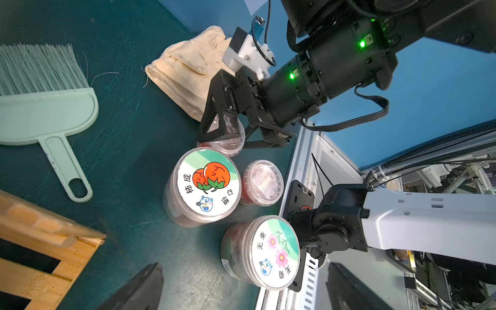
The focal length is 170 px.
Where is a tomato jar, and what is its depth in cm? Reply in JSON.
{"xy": [202, 191], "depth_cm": 19.2}
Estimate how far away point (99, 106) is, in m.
0.238
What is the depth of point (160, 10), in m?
0.341
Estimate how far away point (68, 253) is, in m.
0.170
